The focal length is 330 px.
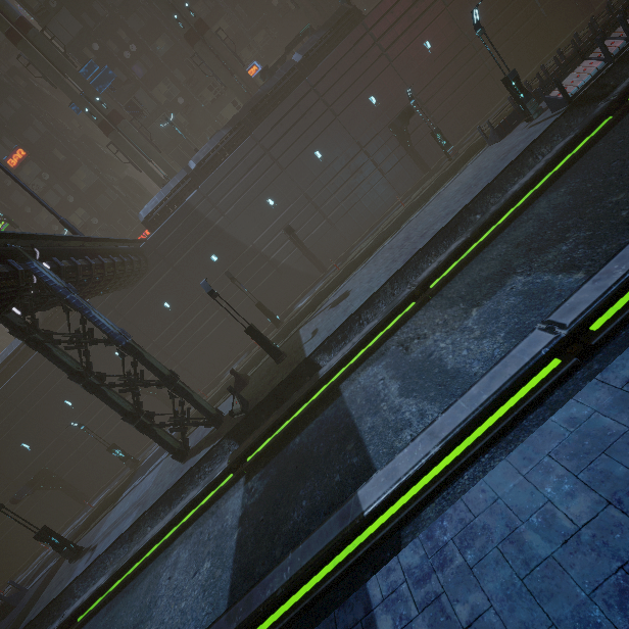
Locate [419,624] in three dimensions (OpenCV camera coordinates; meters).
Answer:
(1.25, 3.69, 3.92)

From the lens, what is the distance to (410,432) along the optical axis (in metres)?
7.99

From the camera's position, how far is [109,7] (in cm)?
3211

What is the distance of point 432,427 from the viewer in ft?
21.5

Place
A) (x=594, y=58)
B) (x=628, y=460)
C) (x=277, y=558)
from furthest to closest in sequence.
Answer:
(x=594, y=58)
(x=277, y=558)
(x=628, y=460)

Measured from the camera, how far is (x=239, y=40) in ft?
111

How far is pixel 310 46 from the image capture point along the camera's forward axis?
1003 inches

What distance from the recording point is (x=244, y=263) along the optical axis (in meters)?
27.6

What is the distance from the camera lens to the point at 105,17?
31.9m

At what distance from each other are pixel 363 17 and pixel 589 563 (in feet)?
111

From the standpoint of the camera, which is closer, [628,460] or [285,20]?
[628,460]

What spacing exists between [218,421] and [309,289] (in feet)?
45.3

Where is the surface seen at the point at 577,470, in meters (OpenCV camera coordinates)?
(3.12, 1.85, 3.89)

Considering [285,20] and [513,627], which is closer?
[513,627]

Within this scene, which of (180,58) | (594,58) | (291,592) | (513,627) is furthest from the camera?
(180,58)

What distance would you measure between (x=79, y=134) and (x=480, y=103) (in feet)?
154

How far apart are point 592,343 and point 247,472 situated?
468 inches

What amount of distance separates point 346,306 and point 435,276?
4.55m

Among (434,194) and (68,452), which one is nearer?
(434,194)

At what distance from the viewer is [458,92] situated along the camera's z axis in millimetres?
26748

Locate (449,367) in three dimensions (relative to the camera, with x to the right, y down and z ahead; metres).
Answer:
(3.61, 1.40, 8.71)

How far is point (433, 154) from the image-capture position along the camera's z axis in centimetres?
2772

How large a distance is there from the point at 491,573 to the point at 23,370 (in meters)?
35.3
